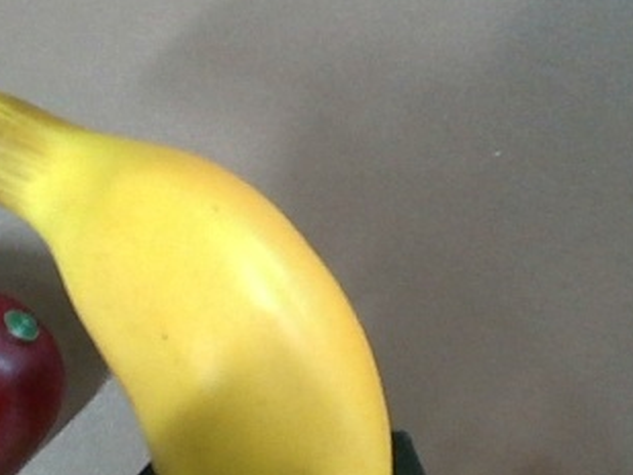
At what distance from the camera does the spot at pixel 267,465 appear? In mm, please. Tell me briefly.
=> 123 millimeters.
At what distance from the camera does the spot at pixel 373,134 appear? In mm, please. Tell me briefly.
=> 228 millimeters.
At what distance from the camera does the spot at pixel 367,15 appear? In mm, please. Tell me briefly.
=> 223 millimeters.
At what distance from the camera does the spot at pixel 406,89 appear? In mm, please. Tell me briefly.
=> 226 millimeters.
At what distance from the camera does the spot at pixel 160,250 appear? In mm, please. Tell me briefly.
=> 124 millimeters.
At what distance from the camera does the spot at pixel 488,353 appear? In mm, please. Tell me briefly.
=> 237 millimeters.
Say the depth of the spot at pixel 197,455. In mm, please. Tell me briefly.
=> Depth: 125 millimeters.
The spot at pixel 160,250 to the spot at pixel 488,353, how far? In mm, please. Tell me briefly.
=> Looks like 139 millimeters.
